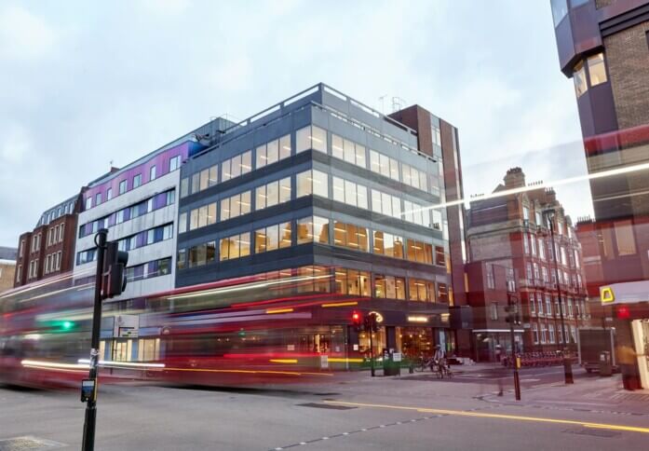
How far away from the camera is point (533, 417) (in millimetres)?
12938

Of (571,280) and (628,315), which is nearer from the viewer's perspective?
(628,315)

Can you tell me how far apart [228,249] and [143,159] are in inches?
940

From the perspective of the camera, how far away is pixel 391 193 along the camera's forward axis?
46.1 metres

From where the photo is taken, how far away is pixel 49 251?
71500mm

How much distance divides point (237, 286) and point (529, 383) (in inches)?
627

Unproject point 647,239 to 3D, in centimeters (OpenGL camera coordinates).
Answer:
(1258, -56, -1919)

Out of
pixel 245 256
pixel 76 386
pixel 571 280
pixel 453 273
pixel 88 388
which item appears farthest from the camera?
pixel 571 280

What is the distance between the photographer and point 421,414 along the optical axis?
14.0m

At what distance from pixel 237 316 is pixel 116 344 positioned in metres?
40.1

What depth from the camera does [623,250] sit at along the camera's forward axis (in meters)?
20.2

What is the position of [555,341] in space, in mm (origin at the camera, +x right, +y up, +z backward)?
(28747, -14432, -61344)

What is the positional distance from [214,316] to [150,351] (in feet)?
21.1

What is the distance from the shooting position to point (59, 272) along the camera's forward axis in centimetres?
6862

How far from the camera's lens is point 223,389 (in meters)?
22.7

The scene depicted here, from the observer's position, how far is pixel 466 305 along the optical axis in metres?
51.8

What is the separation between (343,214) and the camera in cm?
4075

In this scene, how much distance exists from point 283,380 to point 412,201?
107 ft

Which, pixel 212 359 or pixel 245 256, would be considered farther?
pixel 245 256

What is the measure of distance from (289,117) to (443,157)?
20859 mm

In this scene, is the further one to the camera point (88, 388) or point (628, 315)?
point (628, 315)

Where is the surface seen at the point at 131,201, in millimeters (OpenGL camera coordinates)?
(-22406, 2760, -57281)

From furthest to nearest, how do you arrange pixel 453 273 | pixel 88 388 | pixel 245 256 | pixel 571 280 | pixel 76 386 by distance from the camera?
pixel 571 280 > pixel 453 273 > pixel 245 256 > pixel 76 386 > pixel 88 388
